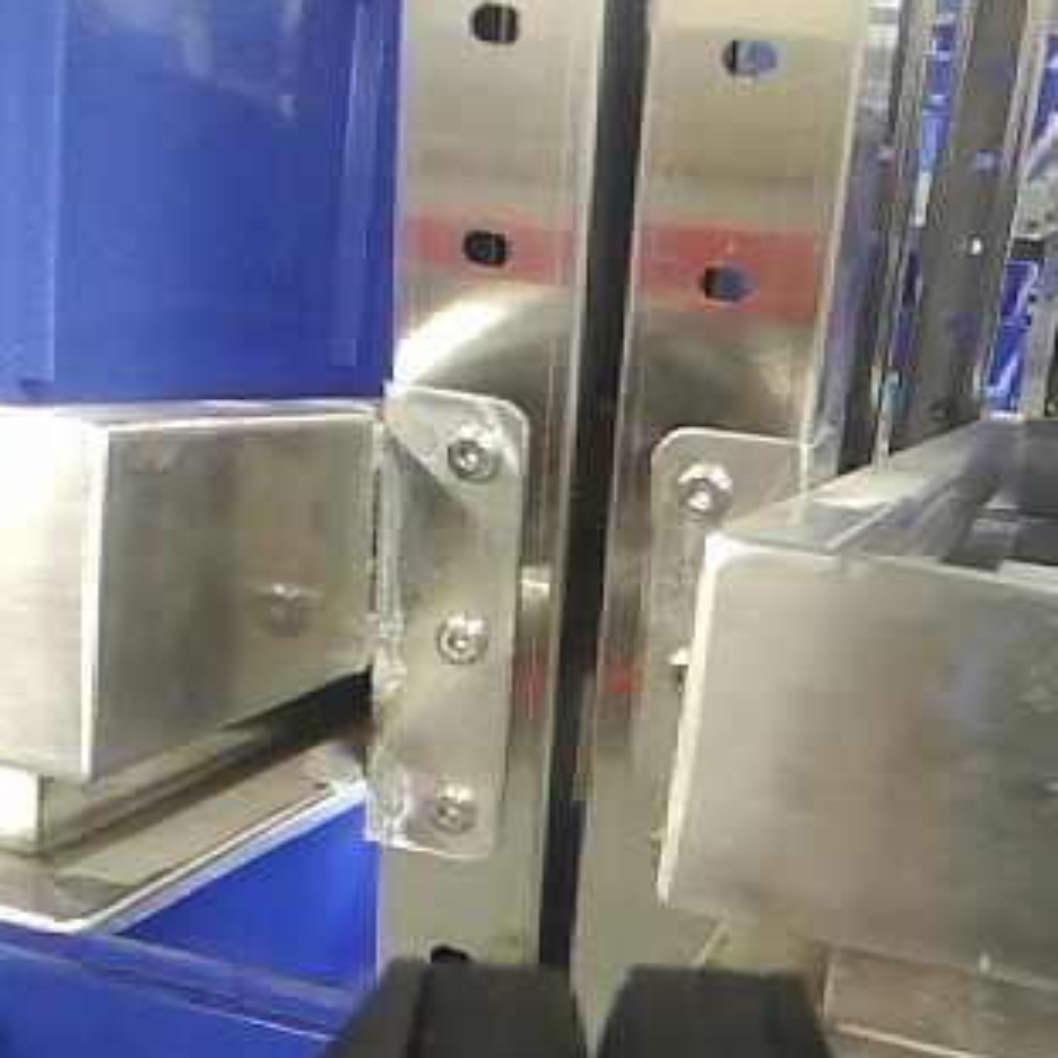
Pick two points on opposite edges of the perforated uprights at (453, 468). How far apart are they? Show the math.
Actual size ≈ 4.7 cm
Edge pixels: (380, 465), (569, 475)
Size in pixels = √((569 − 380)² + (475 − 465)²) = 189 px
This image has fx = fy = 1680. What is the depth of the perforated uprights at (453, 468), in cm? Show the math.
Distance = focal length × actual size ÷ size in pixels = 1680 × 4.7 ÷ 189 = 41.8 cm
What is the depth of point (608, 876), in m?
0.448
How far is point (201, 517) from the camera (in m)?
0.361
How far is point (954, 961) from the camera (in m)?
0.282
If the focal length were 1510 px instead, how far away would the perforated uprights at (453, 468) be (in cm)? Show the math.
Distance = focal length × actual size ÷ size in pixels = 1510 × 4.7 ÷ 189 = 37.6 cm
